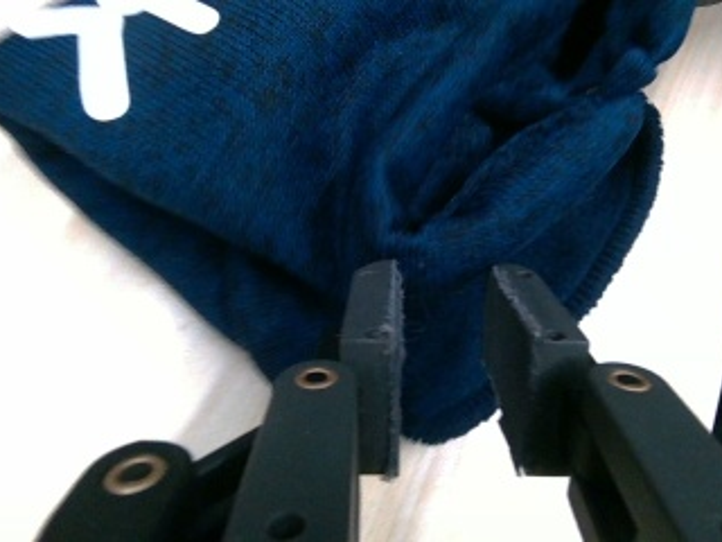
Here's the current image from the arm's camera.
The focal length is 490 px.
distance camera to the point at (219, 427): 148 millimetres
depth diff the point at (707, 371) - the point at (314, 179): 27 millimetres
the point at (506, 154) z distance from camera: 134 millimetres
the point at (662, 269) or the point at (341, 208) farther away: the point at (662, 269)
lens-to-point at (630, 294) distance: 173 millimetres
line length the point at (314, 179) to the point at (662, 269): 136 millimetres
